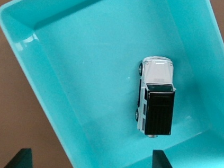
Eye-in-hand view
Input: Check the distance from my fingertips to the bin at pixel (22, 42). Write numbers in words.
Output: Seven inches
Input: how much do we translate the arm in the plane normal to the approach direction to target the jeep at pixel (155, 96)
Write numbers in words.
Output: Right three inches, up one inch
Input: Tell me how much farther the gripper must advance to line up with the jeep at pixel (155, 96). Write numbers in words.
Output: Six inches
